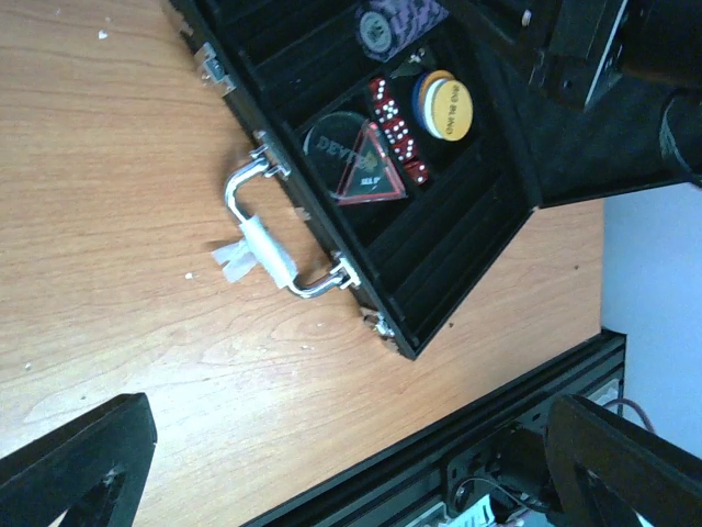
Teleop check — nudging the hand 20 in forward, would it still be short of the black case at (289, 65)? no
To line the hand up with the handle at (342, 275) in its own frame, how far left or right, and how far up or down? left: 5 mm, down: 63 mm
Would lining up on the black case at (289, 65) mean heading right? no
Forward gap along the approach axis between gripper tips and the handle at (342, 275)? 202 mm
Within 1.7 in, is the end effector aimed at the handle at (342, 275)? no
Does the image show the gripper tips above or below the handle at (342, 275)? below
